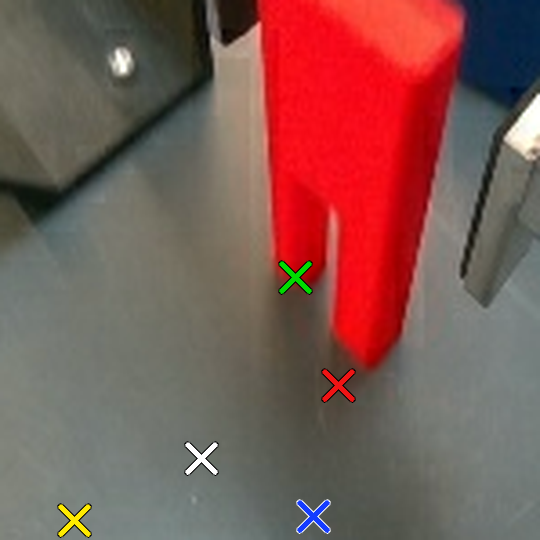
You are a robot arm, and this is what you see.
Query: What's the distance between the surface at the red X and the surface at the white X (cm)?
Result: 4.8 cm
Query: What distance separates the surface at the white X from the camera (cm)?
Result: 18.4 cm
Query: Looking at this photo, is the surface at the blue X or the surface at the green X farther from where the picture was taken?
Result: the surface at the green X
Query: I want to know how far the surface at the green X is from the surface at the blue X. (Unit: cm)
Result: 6.3 cm
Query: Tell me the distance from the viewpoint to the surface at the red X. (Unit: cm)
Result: 19.1 cm
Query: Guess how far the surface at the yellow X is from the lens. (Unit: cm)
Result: 17.9 cm
